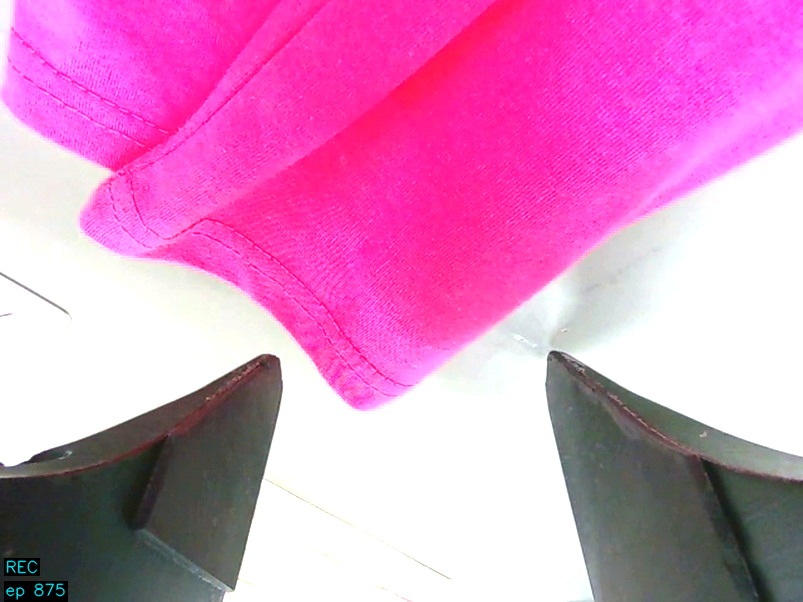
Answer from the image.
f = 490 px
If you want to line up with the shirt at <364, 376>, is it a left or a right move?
Left.
